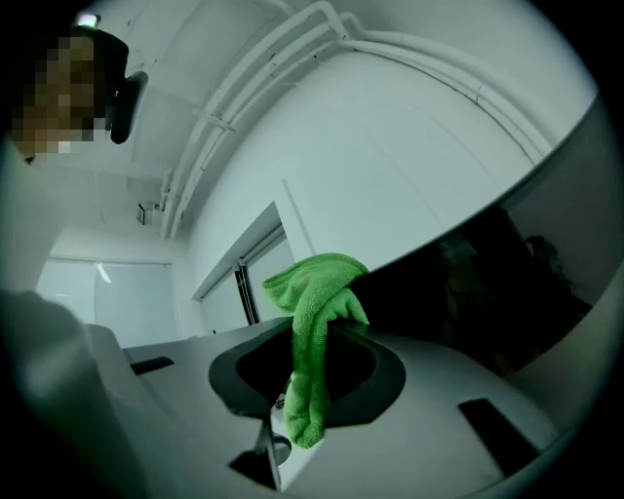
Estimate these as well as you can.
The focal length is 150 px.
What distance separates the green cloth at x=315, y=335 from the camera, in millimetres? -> 88
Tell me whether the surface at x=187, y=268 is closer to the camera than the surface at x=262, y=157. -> no
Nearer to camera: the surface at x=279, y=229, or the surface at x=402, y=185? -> surface at x=402, y=185
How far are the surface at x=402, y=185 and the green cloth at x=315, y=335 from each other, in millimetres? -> 568
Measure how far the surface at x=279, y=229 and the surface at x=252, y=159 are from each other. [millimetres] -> 638
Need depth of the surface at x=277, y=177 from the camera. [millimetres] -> 831
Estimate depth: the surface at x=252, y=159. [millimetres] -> 1032
